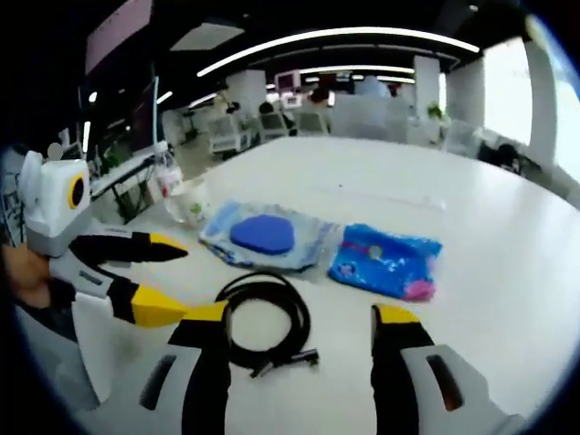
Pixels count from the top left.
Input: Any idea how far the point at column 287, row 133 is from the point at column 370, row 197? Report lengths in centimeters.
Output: 253.8 cm
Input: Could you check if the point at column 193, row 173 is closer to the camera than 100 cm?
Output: no
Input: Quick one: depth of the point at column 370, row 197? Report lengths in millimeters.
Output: 366 mm
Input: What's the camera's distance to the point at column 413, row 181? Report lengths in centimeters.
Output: 41.2 cm
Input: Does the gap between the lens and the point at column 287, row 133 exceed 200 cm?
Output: yes
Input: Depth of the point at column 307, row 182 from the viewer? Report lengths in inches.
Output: 18.2 in
